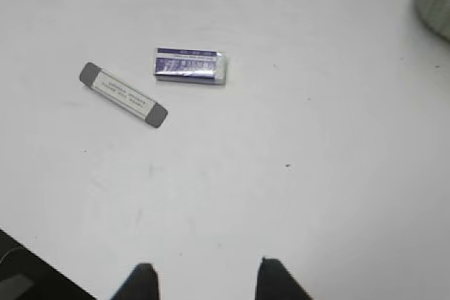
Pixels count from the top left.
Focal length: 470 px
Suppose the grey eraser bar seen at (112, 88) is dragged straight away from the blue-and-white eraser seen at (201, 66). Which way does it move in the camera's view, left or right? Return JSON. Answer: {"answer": "left"}
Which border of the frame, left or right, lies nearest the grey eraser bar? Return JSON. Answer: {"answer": "left"}
